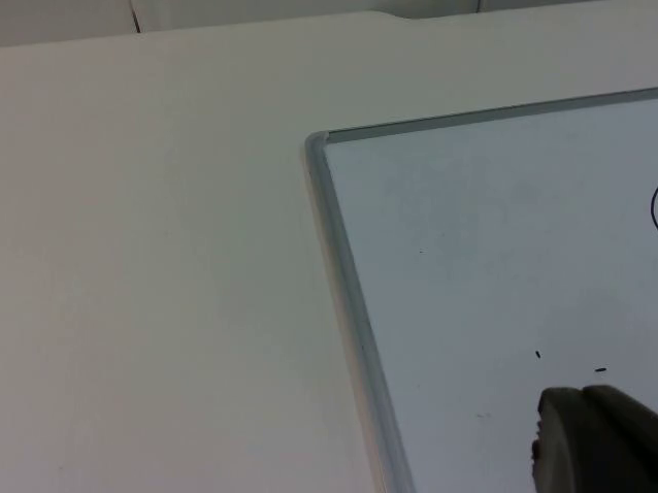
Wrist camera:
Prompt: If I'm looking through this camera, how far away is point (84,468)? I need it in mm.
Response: 379 mm

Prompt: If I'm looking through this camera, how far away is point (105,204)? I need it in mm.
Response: 522 mm

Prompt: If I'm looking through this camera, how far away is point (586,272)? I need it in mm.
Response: 477 mm

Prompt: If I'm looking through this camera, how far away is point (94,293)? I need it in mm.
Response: 464 mm

